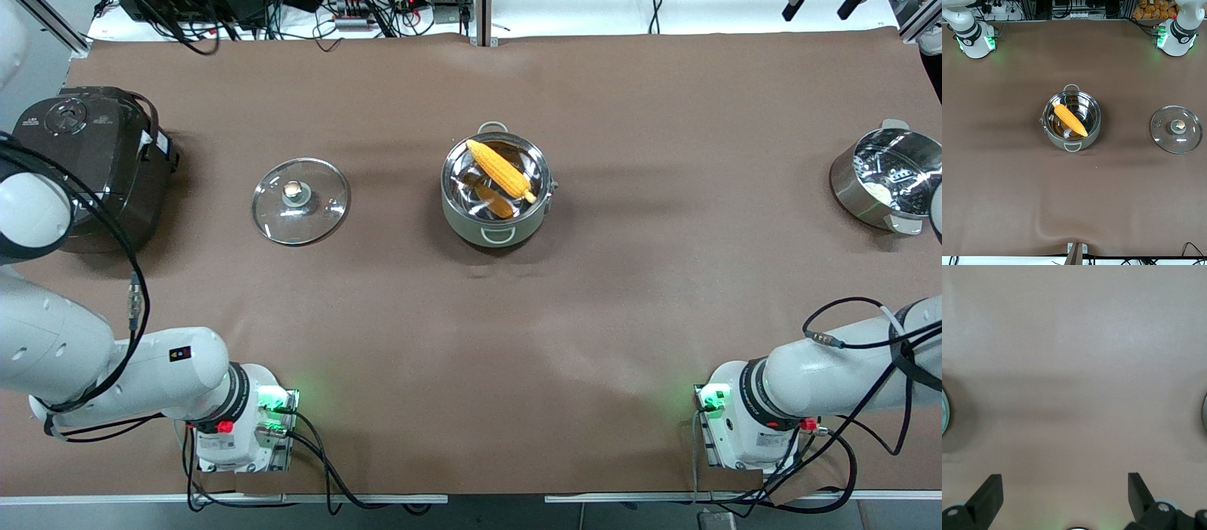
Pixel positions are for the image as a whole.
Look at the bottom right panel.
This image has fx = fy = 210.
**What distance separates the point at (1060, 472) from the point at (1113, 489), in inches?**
About 6.9 inches

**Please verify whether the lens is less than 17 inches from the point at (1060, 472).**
No

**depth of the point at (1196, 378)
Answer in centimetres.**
About 56.5 centimetres

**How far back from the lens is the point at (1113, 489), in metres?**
About 0.657 metres

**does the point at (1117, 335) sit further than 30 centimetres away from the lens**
Yes

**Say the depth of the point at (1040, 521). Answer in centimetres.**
About 70.5 centimetres

